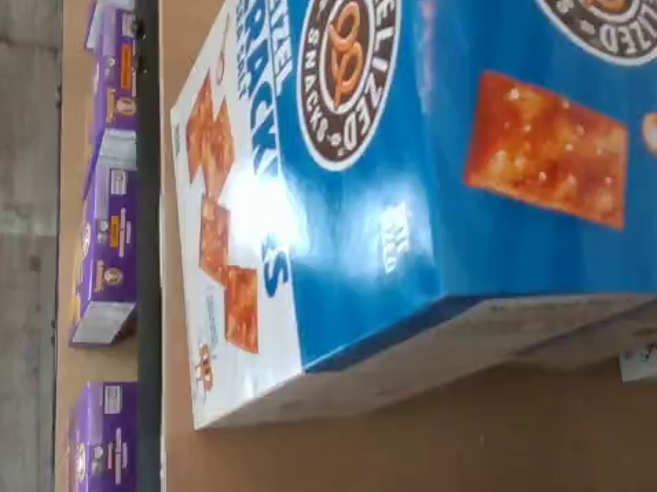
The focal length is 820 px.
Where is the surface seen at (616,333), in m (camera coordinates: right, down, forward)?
(0.113, 0.034, 0.319)

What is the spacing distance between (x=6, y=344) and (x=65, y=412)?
0.132 meters

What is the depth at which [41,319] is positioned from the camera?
1.038 metres

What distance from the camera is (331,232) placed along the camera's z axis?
201 mm

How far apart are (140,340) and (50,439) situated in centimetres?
67.1

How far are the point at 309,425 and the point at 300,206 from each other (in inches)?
6.17

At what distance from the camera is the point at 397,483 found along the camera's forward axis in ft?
1.172

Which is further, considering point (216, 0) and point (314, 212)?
point (216, 0)

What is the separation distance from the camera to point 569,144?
0.534 ft

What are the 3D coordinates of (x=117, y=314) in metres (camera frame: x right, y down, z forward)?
(-0.213, 0.069, 0.845)

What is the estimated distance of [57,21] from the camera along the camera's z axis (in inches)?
46.33

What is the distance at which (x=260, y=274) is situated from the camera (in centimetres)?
25.0

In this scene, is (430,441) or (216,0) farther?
(216,0)

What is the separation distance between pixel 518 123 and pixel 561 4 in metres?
0.031

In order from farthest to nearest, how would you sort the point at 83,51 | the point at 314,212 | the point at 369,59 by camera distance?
the point at 83,51
the point at 314,212
the point at 369,59

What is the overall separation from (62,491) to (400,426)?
2.178 feet

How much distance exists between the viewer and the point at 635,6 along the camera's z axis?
183 millimetres

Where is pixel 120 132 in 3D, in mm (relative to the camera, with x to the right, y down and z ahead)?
(-211, -114, 864)

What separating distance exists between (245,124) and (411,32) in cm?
10.5

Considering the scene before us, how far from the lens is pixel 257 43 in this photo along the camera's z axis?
259 millimetres

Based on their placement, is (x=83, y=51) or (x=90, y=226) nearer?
(x=90, y=226)

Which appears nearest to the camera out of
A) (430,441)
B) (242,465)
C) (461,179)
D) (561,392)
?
(461,179)

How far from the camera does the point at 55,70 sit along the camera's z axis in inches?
45.36
